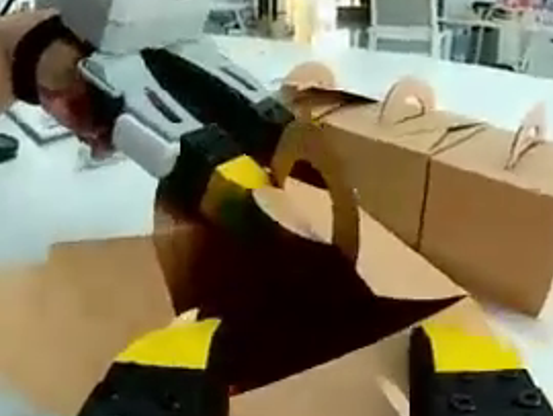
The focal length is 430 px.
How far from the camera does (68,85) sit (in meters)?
0.212

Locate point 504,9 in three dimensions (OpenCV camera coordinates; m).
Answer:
(1.823, -1.536, 2.827)

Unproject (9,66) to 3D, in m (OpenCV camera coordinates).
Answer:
(-0.169, -0.078, 0.221)

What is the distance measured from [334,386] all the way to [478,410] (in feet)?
0.468

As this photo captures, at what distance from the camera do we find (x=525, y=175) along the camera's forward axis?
22.3 centimetres

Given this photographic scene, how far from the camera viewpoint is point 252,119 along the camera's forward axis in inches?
9.14

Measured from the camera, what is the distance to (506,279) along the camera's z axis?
0.242 m

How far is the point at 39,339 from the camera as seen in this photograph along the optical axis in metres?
0.234

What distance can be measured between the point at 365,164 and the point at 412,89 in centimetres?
7.3

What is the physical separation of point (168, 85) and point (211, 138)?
0.069m

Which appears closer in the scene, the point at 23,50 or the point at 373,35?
the point at 23,50

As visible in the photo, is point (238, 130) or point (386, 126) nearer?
point (238, 130)

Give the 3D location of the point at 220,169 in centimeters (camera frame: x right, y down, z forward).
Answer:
(-2.3, -1.6, 17.6)

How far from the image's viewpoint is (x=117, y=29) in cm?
18.2

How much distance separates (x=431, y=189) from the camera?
10.42 inches

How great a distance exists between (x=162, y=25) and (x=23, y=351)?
20.8 centimetres

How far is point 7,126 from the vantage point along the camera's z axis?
24.26 inches

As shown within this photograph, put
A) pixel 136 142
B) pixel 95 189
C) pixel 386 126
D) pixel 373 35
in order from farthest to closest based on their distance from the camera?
pixel 373 35 → pixel 95 189 → pixel 386 126 → pixel 136 142

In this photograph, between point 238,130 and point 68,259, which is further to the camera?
point 68,259

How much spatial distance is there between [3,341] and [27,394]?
5.1cm

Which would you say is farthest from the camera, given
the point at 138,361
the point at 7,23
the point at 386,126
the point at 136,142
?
the point at 386,126

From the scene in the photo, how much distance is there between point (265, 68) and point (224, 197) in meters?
0.824

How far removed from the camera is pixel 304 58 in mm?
1046
